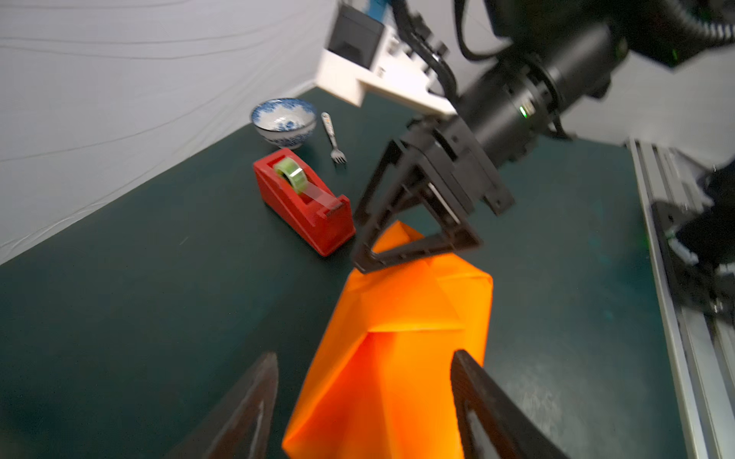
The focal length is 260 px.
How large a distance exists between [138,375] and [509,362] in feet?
1.230

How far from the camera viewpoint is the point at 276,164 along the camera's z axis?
0.339 meters

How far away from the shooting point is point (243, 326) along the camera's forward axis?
11.22 inches

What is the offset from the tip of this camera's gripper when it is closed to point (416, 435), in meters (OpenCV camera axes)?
(0.027, 0.049, 0.034)

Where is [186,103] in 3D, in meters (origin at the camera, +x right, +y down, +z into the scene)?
(-0.313, -0.193, 0.452)

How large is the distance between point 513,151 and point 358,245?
11.6cm

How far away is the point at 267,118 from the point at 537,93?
18.05 inches

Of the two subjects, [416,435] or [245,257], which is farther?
[245,257]

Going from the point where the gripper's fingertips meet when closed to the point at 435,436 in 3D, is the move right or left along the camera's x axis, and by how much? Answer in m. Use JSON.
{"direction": "right", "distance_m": 0.037}

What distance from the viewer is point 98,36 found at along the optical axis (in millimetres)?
332

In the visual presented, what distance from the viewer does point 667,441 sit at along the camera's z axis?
23.1 centimetres

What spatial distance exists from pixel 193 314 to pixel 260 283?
0.076 m

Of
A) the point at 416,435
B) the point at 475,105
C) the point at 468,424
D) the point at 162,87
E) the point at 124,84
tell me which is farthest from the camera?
the point at 162,87

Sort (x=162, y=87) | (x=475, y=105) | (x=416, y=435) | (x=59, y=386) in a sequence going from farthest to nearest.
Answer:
(x=162, y=87), (x=59, y=386), (x=475, y=105), (x=416, y=435)

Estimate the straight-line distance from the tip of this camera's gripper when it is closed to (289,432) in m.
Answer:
0.064

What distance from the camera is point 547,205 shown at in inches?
16.55

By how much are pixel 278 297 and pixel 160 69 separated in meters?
0.387

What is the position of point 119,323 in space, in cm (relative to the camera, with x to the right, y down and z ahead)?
(-26.9, 10.6, 28.2)

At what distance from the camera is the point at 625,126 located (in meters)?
0.544

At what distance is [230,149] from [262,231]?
8.66 inches

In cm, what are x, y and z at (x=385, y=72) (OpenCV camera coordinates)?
(1.3, -8.3, 15.4)

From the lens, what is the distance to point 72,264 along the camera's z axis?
327 millimetres

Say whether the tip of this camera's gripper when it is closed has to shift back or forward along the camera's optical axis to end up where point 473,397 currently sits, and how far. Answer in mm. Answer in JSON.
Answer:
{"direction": "back", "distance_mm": 18}

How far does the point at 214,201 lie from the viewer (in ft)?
1.333

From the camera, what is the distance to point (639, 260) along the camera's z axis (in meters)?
0.355

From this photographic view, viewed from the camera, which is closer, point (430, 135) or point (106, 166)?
point (430, 135)

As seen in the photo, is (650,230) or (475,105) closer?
(475,105)
